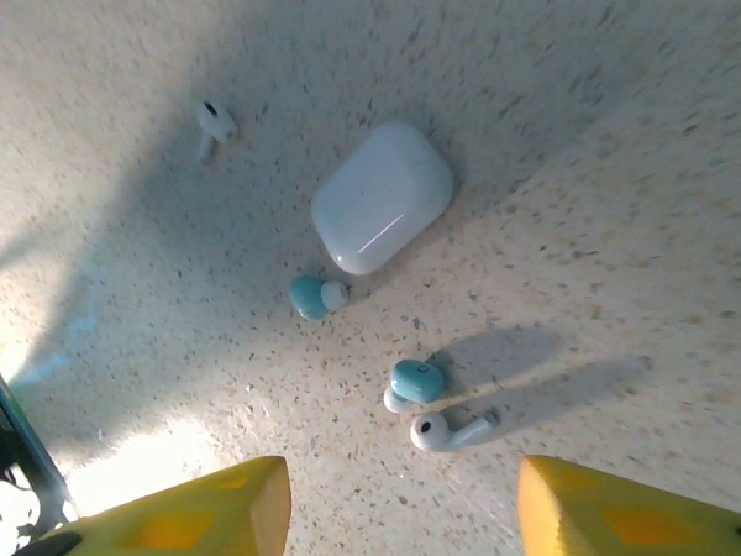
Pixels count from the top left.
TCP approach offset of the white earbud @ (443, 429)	0.071 meters
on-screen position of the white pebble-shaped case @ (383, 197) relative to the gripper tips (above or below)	above
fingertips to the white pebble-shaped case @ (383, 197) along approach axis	0.112 meters
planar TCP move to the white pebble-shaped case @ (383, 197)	left 0.007 meters, up 0.027 meters
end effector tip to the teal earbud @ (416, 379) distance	0.090 meters
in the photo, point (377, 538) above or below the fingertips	below
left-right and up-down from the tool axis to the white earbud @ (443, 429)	right 0.016 meters, down 0.049 meters
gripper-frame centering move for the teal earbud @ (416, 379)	right 0.006 meters, down 0.035 meters
